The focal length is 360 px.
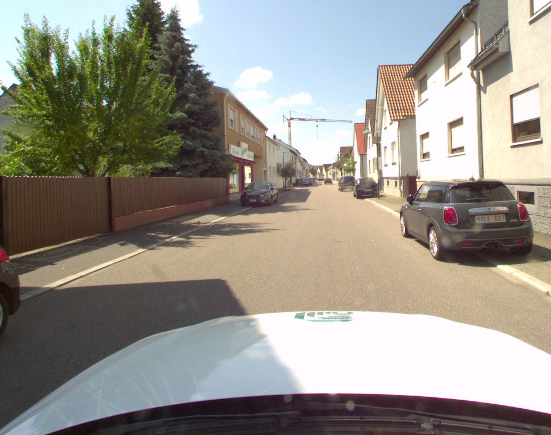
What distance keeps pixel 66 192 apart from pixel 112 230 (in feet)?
7.29

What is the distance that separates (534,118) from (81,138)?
39.6 ft

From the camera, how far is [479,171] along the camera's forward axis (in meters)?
10.8

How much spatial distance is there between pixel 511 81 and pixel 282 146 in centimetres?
5600

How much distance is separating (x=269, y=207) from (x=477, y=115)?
1233cm

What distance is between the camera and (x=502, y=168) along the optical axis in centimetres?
956

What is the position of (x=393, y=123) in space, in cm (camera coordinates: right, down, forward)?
(826, -644, 2383)

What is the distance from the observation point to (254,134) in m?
36.1

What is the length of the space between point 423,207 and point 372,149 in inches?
1259

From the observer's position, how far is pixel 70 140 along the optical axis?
1199cm

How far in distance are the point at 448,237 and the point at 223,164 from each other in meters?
15.5

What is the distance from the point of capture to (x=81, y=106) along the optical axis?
10.6 meters

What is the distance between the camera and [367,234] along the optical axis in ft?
30.2

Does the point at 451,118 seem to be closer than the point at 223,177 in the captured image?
Yes

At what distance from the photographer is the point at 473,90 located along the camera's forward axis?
11010 millimetres

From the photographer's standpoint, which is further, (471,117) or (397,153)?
(397,153)

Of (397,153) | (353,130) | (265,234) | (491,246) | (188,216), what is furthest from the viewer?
(353,130)

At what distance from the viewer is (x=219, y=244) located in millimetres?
8933

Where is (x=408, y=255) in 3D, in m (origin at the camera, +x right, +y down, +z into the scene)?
(2.54, 0.71, 6.72)

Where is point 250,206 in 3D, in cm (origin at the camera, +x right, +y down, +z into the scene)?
(-142, -73, 2194)

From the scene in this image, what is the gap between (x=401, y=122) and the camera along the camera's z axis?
22.0 metres

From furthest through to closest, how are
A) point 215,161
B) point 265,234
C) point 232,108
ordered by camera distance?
point 232,108 > point 215,161 > point 265,234
